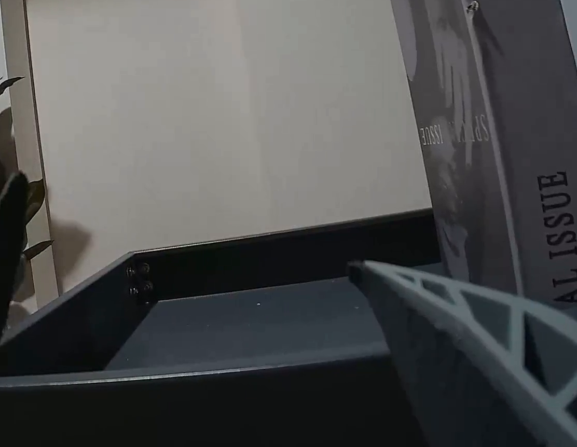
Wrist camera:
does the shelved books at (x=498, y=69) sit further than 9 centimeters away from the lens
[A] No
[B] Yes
B
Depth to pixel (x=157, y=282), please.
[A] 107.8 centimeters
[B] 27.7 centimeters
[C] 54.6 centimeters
C
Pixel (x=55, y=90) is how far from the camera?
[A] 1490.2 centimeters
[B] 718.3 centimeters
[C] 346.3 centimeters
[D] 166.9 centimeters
D
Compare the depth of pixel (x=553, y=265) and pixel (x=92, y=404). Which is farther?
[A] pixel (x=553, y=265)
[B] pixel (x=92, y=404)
A
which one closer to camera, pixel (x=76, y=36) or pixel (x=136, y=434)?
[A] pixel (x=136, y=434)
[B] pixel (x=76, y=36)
A
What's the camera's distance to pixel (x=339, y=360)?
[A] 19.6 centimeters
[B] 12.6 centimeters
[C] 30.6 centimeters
A
